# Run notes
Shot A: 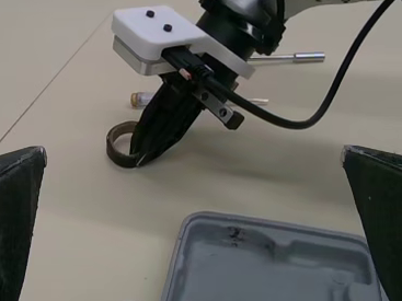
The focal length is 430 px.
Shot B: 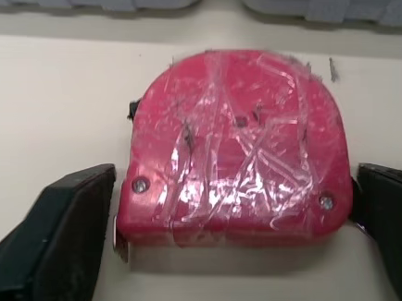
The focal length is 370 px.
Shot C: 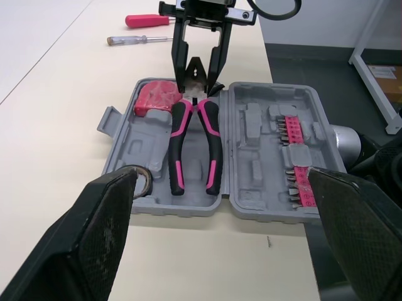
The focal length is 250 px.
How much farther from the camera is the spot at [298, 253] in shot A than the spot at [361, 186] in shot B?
175 mm
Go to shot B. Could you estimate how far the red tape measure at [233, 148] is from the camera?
Around 89 mm
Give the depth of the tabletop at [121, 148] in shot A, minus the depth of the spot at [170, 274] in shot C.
160 mm
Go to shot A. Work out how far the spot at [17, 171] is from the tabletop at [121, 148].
Around 293 mm
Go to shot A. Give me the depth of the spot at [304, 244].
Around 276 mm
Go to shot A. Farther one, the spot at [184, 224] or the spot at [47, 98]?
The spot at [47, 98]
